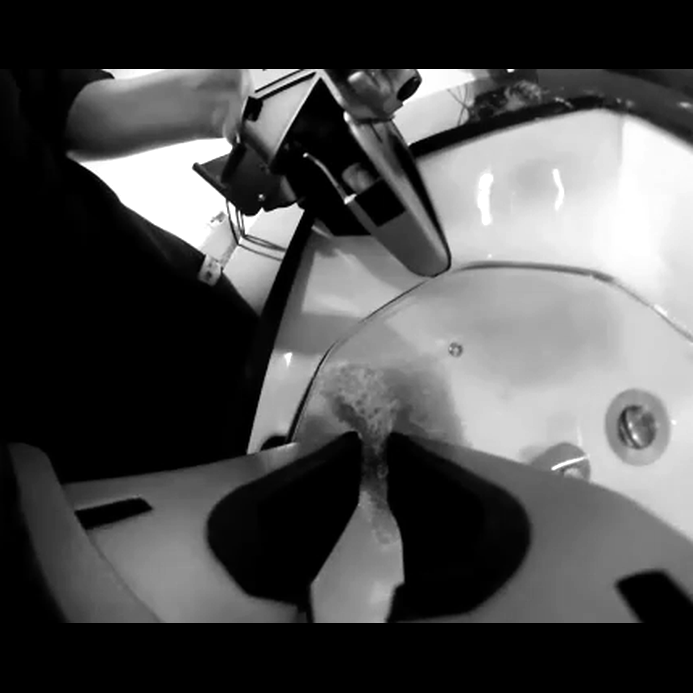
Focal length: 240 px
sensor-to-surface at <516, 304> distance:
177mm
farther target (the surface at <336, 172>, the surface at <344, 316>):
The surface at <344, 316>
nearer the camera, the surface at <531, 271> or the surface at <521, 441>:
The surface at <521, 441>
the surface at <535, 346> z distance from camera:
164mm
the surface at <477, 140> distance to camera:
147mm
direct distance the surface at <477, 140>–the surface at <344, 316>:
191mm
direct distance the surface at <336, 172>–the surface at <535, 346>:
192mm
